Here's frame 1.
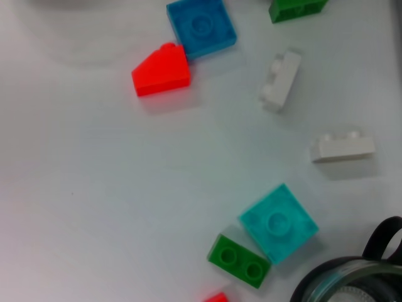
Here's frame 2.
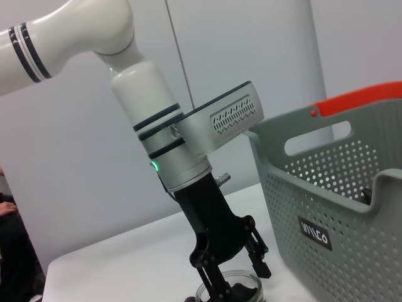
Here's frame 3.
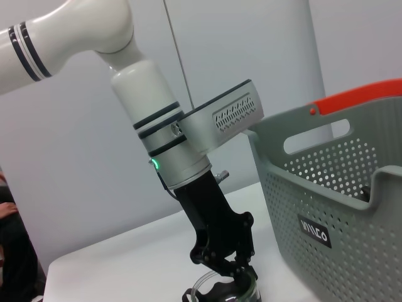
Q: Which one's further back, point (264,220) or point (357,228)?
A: Point (264,220)
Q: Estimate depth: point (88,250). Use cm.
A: 76.3 centimeters
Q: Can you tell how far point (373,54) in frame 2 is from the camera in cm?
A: 69.8 centimeters
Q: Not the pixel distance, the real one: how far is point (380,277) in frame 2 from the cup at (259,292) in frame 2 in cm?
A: 16.9 centimeters
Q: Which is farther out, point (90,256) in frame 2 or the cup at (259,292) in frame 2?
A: Point (90,256) in frame 2
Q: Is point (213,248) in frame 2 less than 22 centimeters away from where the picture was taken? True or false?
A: False
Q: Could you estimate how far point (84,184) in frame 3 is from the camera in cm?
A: 79.3 centimeters
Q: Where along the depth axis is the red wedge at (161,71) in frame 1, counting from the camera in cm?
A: 21.9 centimeters
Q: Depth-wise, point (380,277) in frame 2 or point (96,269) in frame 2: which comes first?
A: Point (380,277) in frame 2
